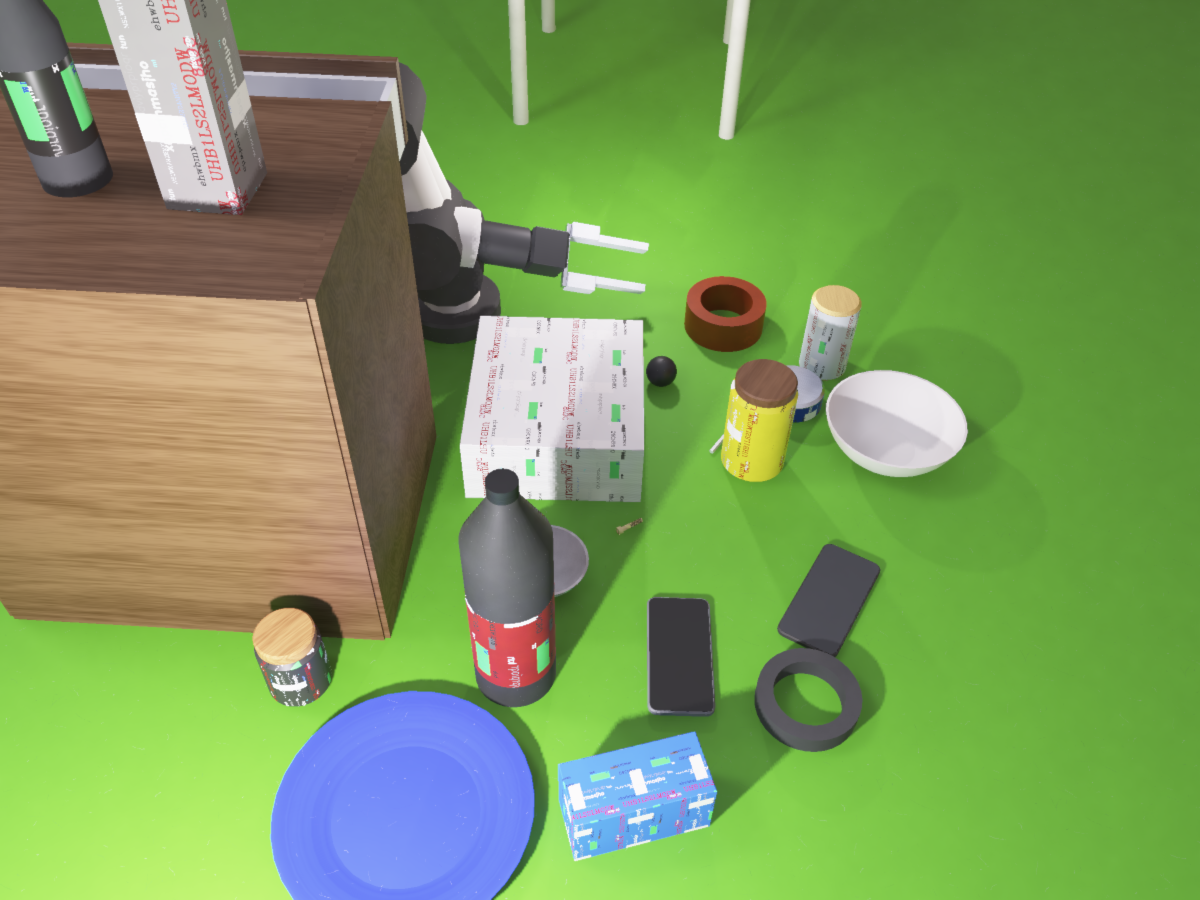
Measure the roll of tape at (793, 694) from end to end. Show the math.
Actual size ≈ 10.9 cm
Endpoints: (757, 683), (858, 716)
Size in the image = √((858 − 757)² + (716 − 683)²) = 106 px
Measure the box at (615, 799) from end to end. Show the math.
Actual size ≈ 14.1 cm
Endpoints: (563, 813), (711, 776)
Size in the image = √((711 − 563)² + (813 − 776)²) = 153 px
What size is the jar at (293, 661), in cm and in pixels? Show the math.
Actual size ≈ 10.5 cm
Endpoints: (276, 610), (307, 703)
Size in the image = √((307 − 276)² + (703 − 610)²) = 98 px
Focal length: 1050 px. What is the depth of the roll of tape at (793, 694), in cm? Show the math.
Depth = focal length × actual size / size in the image = 1050 × 10.9 / 106 = 108.0 cm
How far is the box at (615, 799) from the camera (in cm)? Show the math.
Depth = focal length × actual size / size in the image = 1050 × 14.1 / 153 = 96.8 cm
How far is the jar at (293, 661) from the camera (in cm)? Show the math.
Depth = focal length × actual size / size in the image = 1050 × 10.5 / 98 = 112.5 cm
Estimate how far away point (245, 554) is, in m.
1.07
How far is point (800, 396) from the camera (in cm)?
140.5
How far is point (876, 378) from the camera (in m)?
1.41
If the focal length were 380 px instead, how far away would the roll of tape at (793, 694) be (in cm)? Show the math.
Depth = focal length × actual size / size in the image = 380 × 10.9 / 106 = 39.1 cm
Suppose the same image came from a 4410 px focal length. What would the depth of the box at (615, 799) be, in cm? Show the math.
Depth = focal length × actual size / size in the image = 4410 × 14.1 / 153 = 406.4 cm
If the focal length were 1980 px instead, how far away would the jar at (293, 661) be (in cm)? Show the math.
Depth = focal length × actual size / size in the image = 1980 × 10.5 / 98 = 212.1 cm
